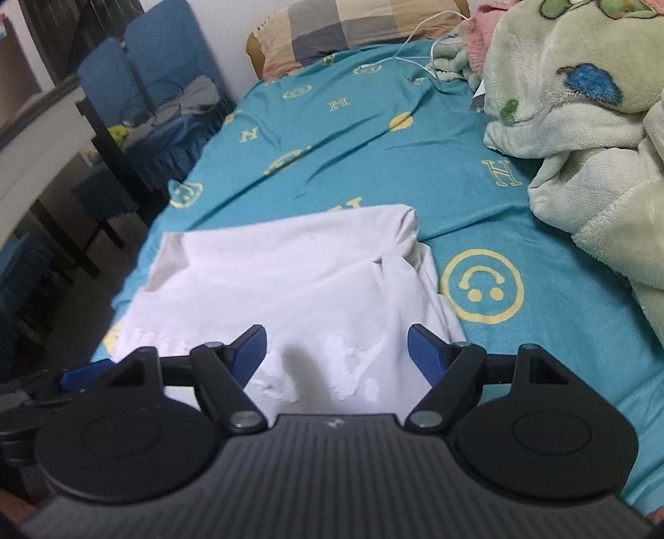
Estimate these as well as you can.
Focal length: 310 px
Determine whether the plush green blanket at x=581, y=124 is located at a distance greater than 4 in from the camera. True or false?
true
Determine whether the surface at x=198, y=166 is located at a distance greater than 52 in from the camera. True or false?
false
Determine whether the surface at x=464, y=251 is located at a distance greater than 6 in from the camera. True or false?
true
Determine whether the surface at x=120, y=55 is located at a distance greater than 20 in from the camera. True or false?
true
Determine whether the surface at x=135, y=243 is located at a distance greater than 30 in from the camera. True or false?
true
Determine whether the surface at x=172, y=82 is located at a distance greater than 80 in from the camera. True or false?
false
